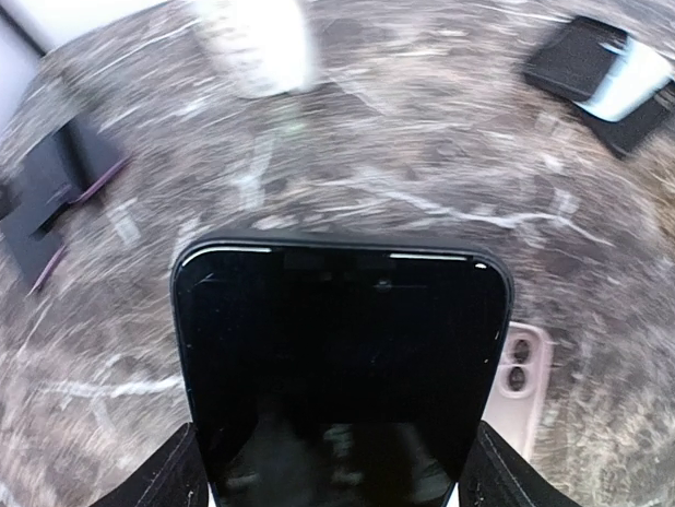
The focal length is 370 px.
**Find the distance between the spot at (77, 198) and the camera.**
0.293 m

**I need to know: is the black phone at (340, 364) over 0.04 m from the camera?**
yes

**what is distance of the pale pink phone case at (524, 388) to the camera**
0.205 m

